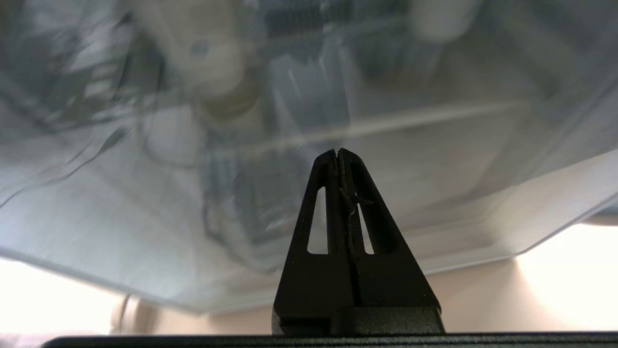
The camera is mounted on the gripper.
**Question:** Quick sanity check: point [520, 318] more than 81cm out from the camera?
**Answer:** nope

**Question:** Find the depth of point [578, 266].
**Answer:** 34.5cm

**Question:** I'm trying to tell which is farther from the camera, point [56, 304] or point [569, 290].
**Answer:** point [56, 304]

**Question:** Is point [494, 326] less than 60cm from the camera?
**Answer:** yep

